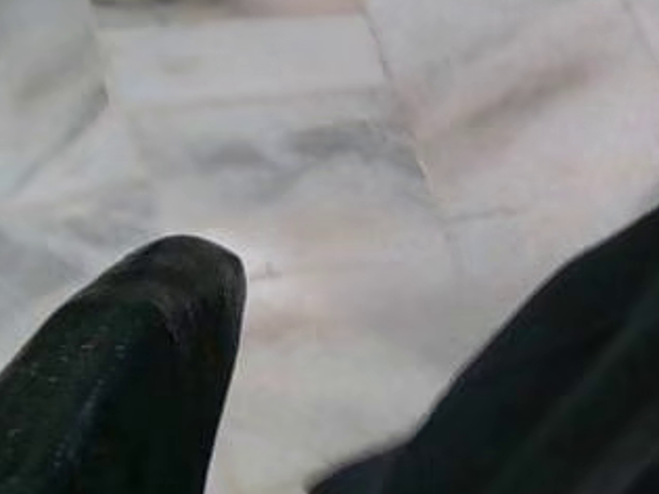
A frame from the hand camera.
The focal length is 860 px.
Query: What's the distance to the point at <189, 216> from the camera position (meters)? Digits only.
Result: 0.896
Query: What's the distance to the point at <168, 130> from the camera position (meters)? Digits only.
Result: 0.945
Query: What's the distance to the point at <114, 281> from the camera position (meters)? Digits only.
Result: 0.084
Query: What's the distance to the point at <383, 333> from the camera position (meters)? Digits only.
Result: 0.819
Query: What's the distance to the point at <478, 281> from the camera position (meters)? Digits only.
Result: 0.836
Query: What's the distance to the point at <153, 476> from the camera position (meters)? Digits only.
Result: 0.077
